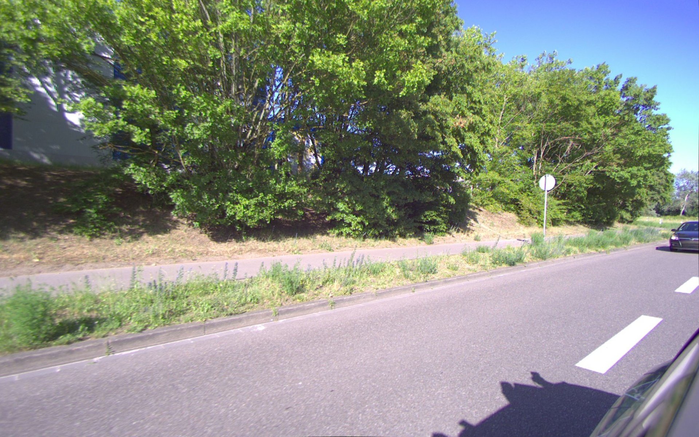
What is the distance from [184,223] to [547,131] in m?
24.8

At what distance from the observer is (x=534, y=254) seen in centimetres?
1159

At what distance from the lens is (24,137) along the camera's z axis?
75.7ft

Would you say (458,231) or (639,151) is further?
(639,151)

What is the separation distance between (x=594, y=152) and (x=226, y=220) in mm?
27929

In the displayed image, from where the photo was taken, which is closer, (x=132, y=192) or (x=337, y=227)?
(x=132, y=192)

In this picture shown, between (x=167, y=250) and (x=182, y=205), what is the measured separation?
1124 mm

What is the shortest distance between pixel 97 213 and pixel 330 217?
6.59m

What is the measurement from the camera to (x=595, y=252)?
14.2m

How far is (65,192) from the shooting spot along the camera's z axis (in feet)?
32.8

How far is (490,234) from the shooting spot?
59.7ft

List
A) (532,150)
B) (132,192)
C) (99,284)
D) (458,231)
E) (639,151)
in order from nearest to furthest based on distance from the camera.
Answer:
(99,284) < (132,192) < (458,231) < (639,151) < (532,150)

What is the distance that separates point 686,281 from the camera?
27.7 feet

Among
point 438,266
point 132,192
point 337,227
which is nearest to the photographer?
point 438,266

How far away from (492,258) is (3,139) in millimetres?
28736

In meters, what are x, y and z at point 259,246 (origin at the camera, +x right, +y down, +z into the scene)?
(-2.40, 0.87, 10.19)

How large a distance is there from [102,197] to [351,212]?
24.4ft

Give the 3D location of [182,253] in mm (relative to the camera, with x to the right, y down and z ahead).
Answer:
(-3896, 911, 8682)

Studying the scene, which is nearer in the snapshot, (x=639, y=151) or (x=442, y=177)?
(x=442, y=177)

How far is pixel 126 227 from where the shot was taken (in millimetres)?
9595

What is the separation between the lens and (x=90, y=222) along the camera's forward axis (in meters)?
9.00

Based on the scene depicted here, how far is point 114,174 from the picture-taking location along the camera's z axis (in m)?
9.55

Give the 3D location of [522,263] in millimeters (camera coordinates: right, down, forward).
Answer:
(5035, 1349, 10239)
